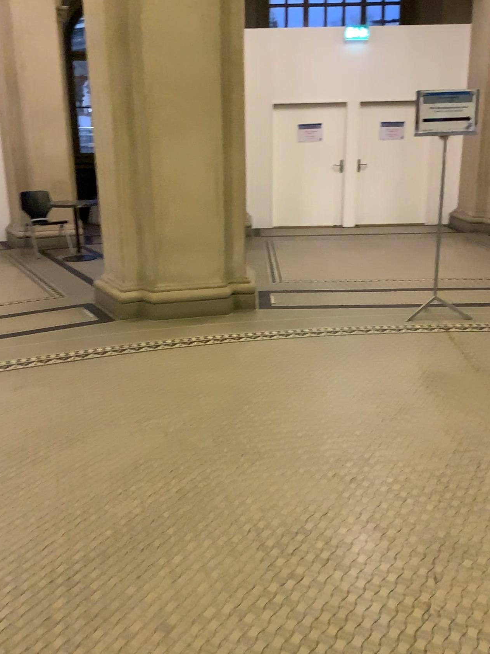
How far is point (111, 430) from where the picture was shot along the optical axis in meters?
3.12

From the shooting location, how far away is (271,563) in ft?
6.96

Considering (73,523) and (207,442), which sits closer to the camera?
(73,523)

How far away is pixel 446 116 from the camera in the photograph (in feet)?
15.6

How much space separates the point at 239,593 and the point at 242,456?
90cm

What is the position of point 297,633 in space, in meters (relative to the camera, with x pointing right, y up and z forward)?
(0.15, -0.89, 1.82)

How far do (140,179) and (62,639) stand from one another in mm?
3711

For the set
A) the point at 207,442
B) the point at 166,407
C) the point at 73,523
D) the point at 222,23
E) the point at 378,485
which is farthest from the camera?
the point at 222,23

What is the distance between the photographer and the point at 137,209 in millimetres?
4922

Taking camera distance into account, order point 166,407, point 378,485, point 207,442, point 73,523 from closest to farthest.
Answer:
1. point 73,523
2. point 378,485
3. point 207,442
4. point 166,407

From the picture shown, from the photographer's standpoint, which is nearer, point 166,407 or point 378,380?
point 166,407

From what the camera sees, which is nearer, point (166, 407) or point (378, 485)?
point (378, 485)

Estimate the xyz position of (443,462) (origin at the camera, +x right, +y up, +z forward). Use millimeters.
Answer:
(879, -599, 2756)

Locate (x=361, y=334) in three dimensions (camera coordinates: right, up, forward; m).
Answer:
(0.86, -0.05, 4.57)

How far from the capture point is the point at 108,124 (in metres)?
4.82

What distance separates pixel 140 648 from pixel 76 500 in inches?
33.6

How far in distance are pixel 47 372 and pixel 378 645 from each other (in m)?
2.78

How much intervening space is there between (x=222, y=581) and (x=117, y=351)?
248cm

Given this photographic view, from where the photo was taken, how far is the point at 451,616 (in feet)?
6.15

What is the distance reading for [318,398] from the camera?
348cm

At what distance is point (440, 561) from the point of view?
2117 millimetres

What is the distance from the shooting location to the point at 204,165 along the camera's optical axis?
4.95 meters

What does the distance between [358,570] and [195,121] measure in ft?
12.3
